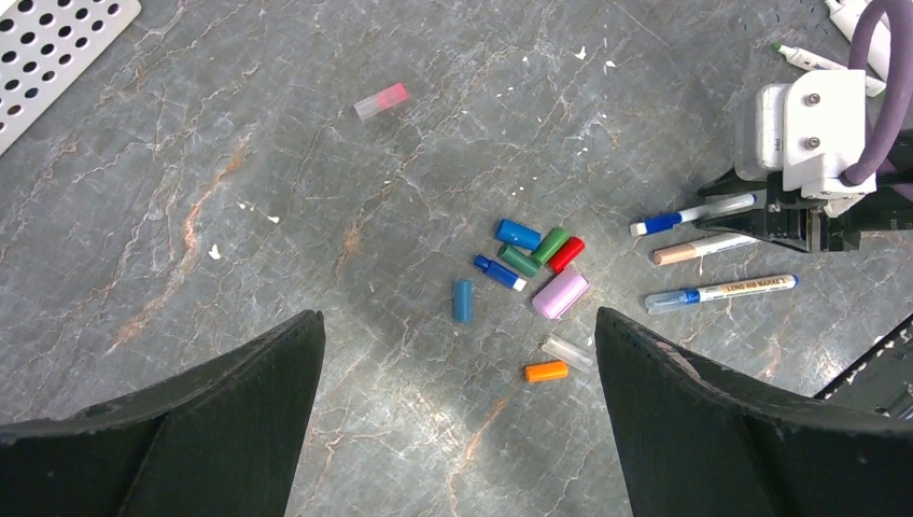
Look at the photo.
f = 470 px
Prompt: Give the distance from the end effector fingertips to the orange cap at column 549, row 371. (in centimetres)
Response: The orange cap at column 549, row 371 lies roughly 22.5 cm from the fingertips.

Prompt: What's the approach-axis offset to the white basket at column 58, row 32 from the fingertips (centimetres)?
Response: For the fingertips to be even with the white basket at column 58, row 32, the arm must advance 20.6 cm.

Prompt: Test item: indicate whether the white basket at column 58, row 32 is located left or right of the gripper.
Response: Measured against the claw, the white basket at column 58, row 32 lies left.

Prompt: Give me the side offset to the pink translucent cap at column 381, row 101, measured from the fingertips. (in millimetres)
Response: With respect to the gripper tips, the lateral displacement of the pink translucent cap at column 381, row 101 is 56 mm to the left.

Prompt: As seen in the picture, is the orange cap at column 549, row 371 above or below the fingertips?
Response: In the picture, the orange cap at column 549, row 371 is below the fingertips.

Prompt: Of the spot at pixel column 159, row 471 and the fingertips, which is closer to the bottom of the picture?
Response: The spot at pixel column 159, row 471 is nearer the bottom of the picture than the fingertips.

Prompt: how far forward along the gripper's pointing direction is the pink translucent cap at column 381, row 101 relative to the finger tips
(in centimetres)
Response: In the gripper's forward direction, the gap from the tips to the pink translucent cap at column 381, row 101 measures 22.3 cm.

